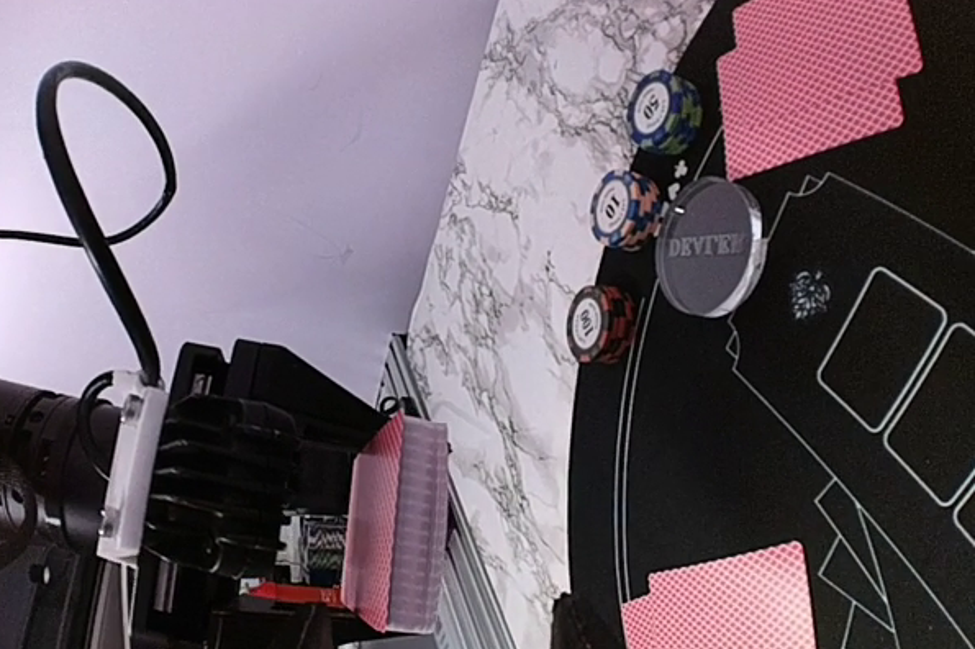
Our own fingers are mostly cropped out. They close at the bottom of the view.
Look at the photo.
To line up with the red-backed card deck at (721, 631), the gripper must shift right.
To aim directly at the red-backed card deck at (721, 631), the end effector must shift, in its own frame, down.
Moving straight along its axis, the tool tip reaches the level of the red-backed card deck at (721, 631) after 5.4 centimetres.
